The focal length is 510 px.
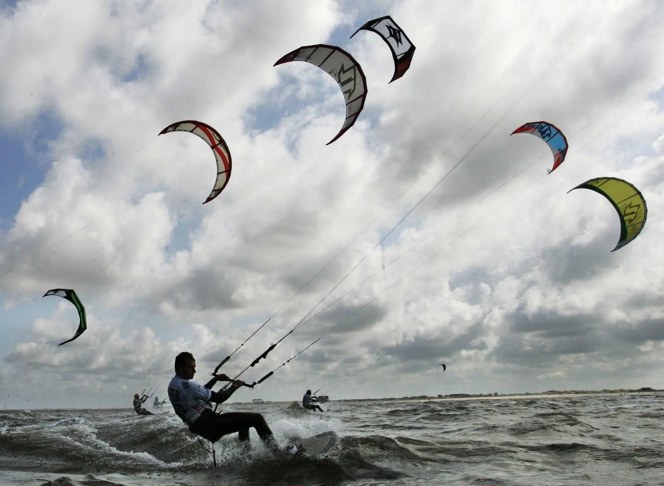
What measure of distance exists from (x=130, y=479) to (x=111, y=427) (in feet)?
33.9

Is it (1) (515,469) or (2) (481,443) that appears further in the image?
(2) (481,443)

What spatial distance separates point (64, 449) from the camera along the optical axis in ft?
29.6

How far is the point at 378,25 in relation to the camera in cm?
959

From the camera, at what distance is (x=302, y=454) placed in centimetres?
593

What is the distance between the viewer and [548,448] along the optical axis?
7.21 meters

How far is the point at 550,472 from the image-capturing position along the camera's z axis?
17.6 ft

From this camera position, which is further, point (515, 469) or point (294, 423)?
point (294, 423)

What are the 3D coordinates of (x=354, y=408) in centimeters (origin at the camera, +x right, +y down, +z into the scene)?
(151, 1105, 3409)

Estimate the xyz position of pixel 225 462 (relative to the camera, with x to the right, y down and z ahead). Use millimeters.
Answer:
(-1402, 2883, 6723)

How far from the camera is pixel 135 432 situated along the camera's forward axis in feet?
39.4

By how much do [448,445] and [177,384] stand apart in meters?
4.15

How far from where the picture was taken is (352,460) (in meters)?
5.83

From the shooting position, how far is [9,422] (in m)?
18.8

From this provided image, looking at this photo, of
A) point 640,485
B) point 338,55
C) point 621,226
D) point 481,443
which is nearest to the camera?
point 640,485

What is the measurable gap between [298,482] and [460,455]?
2550 millimetres

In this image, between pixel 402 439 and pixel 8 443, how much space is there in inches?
311

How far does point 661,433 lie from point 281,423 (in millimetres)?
6648

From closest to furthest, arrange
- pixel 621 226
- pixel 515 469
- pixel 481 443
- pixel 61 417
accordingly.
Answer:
pixel 515 469
pixel 481 443
pixel 621 226
pixel 61 417

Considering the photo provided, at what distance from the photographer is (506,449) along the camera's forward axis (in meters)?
7.10

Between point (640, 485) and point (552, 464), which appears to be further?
point (552, 464)

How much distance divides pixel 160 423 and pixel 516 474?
10.5 metres

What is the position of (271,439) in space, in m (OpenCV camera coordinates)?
(-0.74, 2.41, 6.27)
